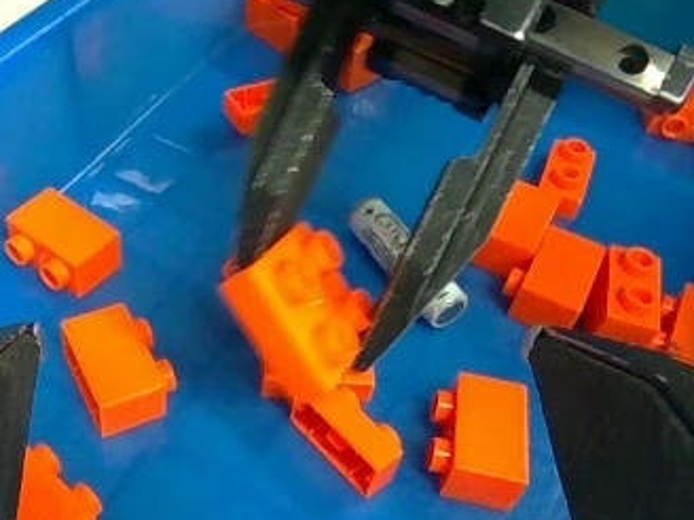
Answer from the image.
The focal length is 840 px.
What's the front-to-back distance from the orange block at (299, 303) to the surface at (68, 309), relative to the camera? Tell me briefly. Answer: Depth difference is 4.0 cm.
Estimate the distance from the camera to the surface at (449, 432). Tell me briefly. Answer: Close to 22.0 cm.
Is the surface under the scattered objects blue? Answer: Yes, the surface under them is blue.
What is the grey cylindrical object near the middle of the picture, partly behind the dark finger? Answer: A battery
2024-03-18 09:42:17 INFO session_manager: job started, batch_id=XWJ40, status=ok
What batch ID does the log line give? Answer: The batch ID is XWJ40.
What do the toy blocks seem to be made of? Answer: They seem to be made of plastic.
